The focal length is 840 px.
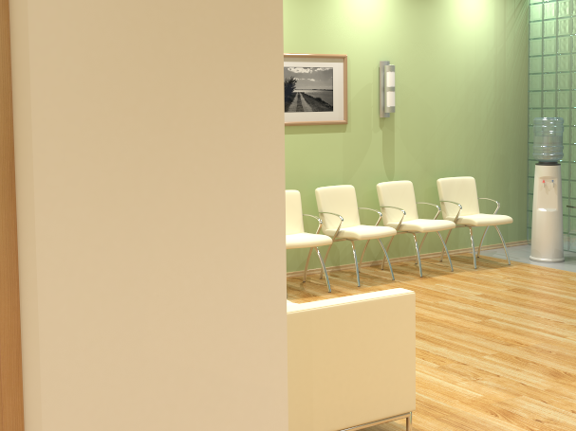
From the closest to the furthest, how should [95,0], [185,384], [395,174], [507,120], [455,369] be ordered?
[95,0] → [185,384] → [455,369] → [395,174] → [507,120]

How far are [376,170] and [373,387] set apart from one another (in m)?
4.86

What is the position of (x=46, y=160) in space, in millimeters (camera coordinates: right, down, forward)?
(-779, -177, 2670)

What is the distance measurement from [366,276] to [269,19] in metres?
5.47

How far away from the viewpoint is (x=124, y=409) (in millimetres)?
2920

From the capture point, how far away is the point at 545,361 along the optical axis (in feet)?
18.3

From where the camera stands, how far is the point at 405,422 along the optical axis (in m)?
4.51

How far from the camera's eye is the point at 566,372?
17.6 feet

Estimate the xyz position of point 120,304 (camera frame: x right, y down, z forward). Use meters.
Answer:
(-0.57, 0.31, 2.87)

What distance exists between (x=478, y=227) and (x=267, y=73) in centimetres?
699

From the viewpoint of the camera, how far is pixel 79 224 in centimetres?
275

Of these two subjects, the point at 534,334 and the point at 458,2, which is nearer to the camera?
the point at 534,334

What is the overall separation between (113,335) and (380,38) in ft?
21.0

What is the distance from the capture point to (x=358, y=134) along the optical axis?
8603mm

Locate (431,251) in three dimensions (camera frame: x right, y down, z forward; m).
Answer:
(1.55, 0.39, 9.32)

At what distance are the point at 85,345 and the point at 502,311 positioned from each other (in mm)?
4758

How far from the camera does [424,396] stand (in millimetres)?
4913

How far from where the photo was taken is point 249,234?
10.3 feet

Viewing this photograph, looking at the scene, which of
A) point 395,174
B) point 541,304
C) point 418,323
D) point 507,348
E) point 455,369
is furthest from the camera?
point 395,174

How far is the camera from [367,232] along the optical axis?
309 inches

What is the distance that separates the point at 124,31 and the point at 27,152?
1.72 feet

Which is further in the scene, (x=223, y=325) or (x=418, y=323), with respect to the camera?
(x=418, y=323)

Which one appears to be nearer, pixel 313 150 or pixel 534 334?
pixel 534 334
